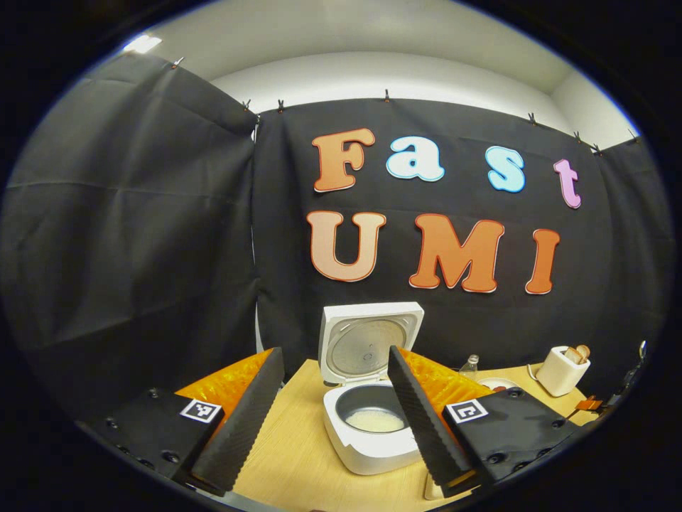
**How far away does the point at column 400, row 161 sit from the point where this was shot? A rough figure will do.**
76 centimetres

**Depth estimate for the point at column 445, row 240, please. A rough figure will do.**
74 centimetres

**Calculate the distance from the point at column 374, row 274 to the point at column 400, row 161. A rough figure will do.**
49 centimetres

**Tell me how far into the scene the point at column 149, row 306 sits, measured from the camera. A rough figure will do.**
46 centimetres

